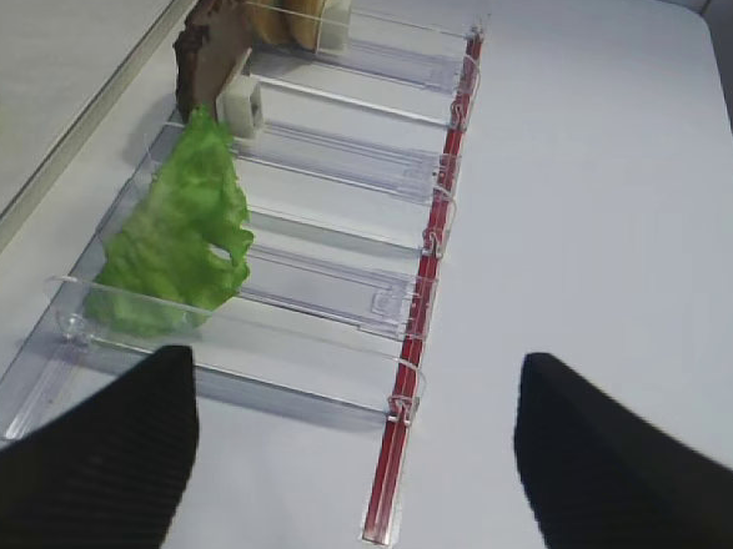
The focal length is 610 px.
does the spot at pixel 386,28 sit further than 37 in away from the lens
no

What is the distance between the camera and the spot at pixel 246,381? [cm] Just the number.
30.5

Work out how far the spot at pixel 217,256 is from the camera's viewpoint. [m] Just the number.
0.277

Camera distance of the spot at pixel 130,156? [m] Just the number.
0.383

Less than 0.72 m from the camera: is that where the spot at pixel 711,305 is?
yes

